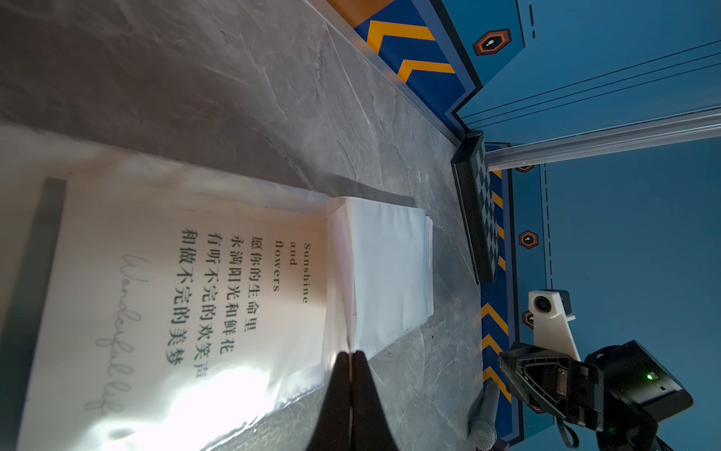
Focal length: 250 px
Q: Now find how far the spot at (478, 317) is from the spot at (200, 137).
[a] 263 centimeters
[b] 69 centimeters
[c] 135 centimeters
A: b
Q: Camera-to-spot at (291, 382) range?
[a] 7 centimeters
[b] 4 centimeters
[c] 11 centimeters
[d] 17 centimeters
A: d
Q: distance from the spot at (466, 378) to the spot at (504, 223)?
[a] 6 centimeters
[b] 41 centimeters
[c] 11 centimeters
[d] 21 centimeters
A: b
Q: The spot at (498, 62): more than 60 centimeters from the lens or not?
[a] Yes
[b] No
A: b
